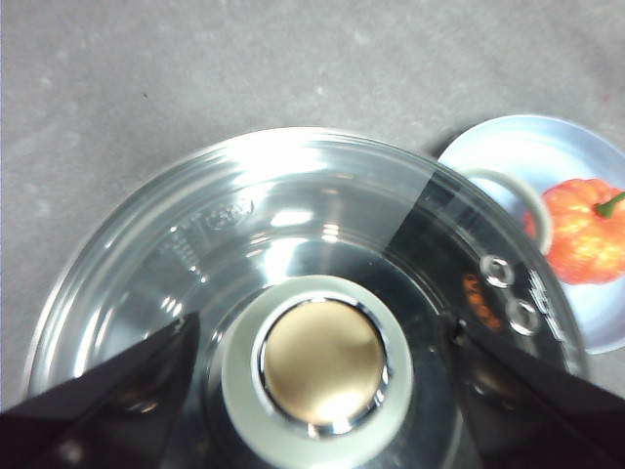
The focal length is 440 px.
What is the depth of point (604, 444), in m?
0.068
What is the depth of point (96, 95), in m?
0.397
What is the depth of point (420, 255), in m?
0.245
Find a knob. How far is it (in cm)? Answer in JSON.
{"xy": [322, 366], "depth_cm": 13.9}
